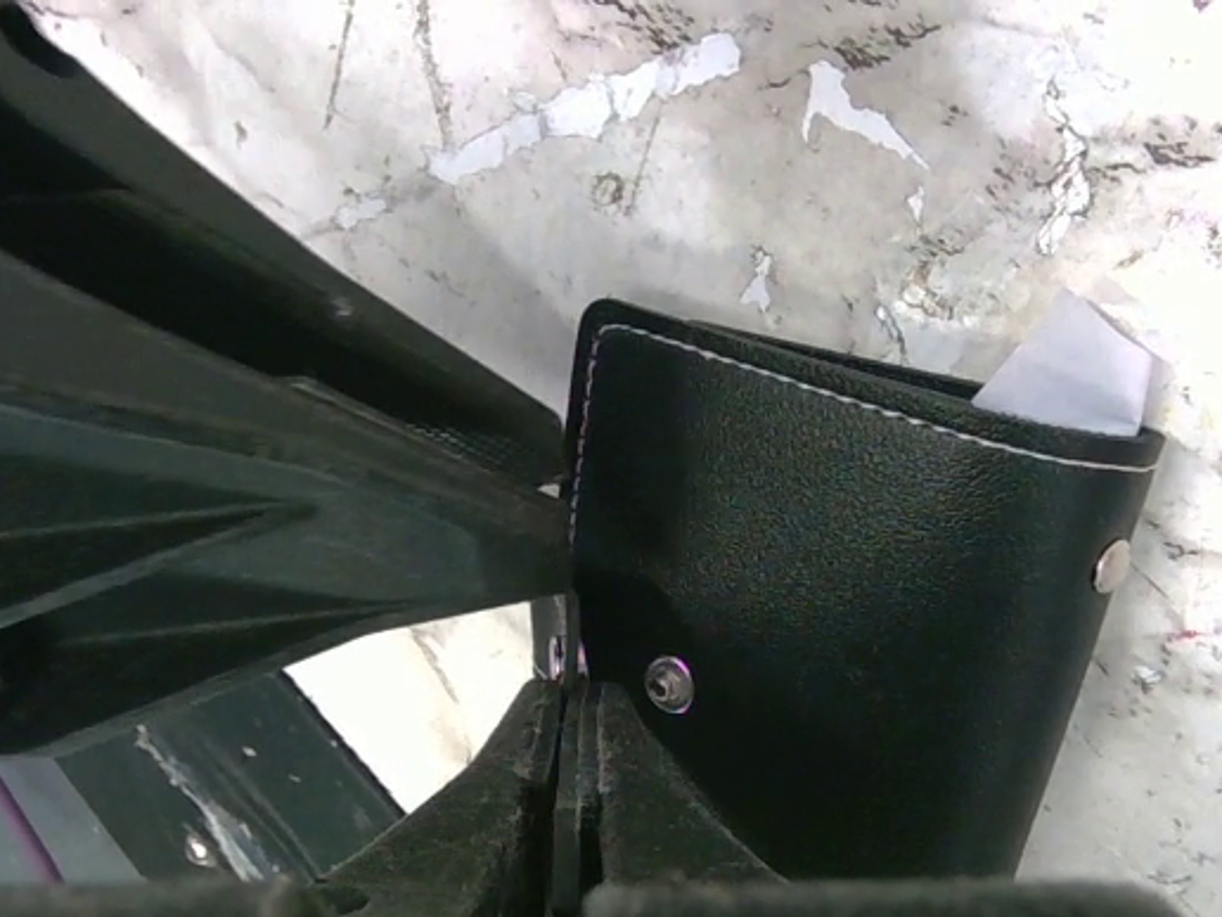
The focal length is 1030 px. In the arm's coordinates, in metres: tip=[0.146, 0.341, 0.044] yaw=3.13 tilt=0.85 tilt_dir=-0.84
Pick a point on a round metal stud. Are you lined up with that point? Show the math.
Round metal stud: at (673, 688)
Spot straight below the gripper: (694, 640)
Error right in the picture ~ 0.011 m (measured in the arm's xy plane; from this camera angle, the point appears left of the landing spot)
Error up in the picture ~ 0.001 m
Picture right, in the arm's axes = (cos(yaw), sin(yaw)) = (cos(3.13), sin(3.13)) = (-1.000, 0.012)
Picture up, in the arm's axes = (-sin(yaw), cos(yaw)) = (-0.012, -1.000)
Move = error right * picture right + error up * picture up = 0.011 * (-1.000, 0.012) + 0.001 * (-0.012, -1.000) = (-0.011, -0.001) m
New position = tip + move = (0.146, 0.341) + (-0.011, -0.001) = (0.135, 0.340) m
Distance to move = sqrt((-0.011)**2 + (-0.001)**2) = 0.011 m
Lined up (within 0.02 m)? 0.011 < 0.02, so yes
